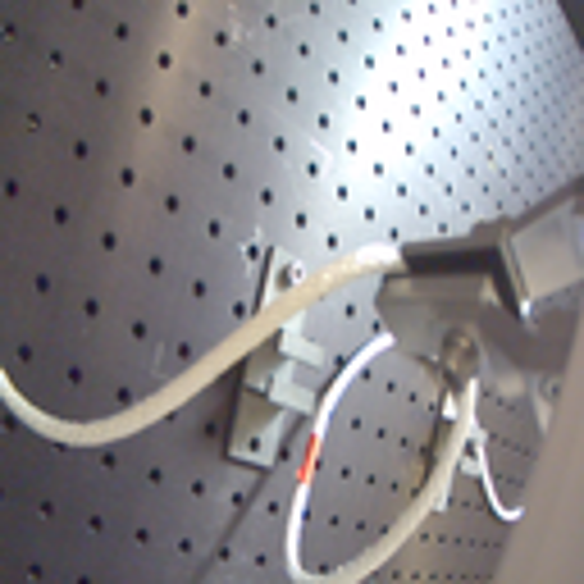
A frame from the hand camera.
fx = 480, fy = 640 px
[INFO] which nearer the point at <189, 422> or the point at <376, 29>: point at <189, 422>
[INFO] the point at <93, 29> distance from the point at <116, 225> (centimeters): 7.1
[INFO] distance camera to the point at <93, 29> (centimeters): 19.8
[INFO] 3D distance between the point at <57, 61> and the point at <152, 495> (centimeters): 16.3
[INFO] viewer distance to the point at <152, 495> (centimeters): 22.1
[INFO] the point at <98, 367> camera distance (centimeters): 20.5
[INFO] the point at <57, 61> distance from viewpoint (centimeters): 19.6
